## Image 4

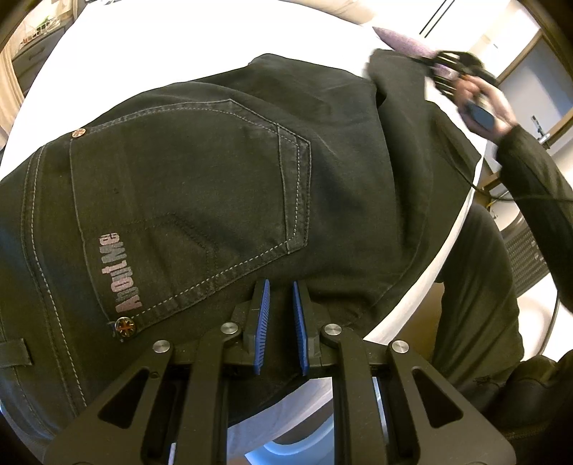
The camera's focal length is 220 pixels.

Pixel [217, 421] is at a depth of 0.039 meters.
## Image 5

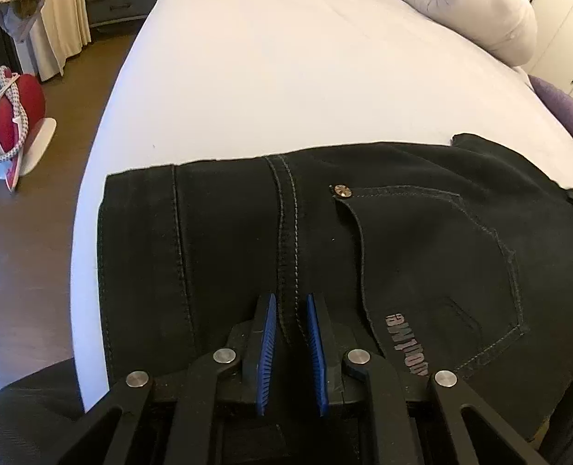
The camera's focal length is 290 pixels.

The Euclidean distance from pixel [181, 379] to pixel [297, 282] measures 0.069 meters.
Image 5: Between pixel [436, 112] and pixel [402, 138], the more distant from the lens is pixel [436, 112].
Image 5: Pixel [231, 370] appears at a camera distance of 0.073 meters.
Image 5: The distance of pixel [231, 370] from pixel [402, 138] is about 0.223 meters.
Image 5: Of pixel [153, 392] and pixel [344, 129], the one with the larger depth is pixel [344, 129].
